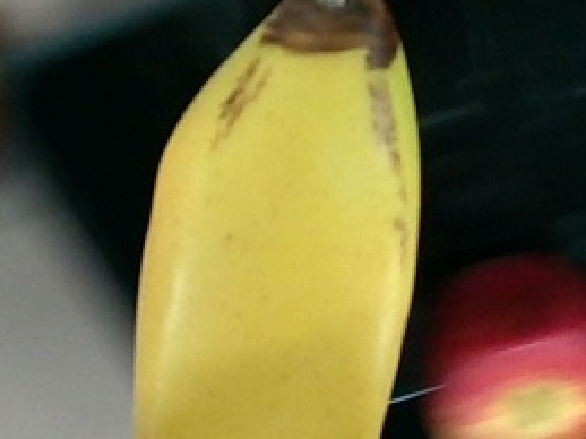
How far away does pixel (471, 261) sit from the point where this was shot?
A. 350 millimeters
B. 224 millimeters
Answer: A
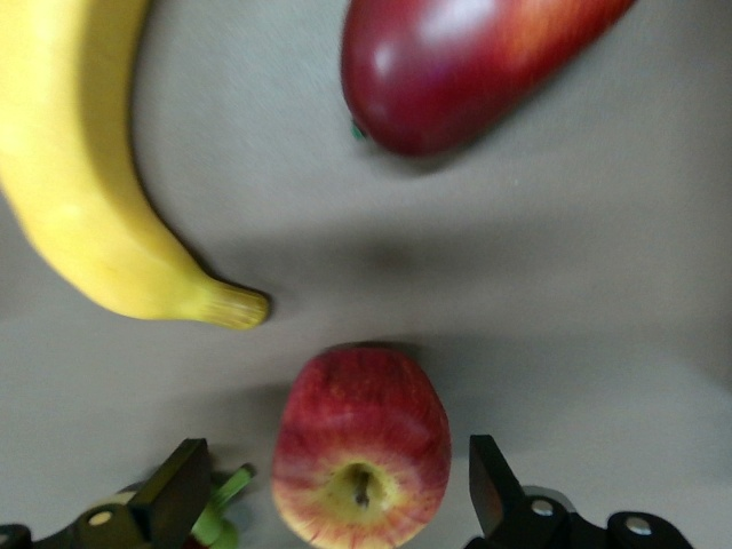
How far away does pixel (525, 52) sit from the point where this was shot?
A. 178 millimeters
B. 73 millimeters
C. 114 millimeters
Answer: C
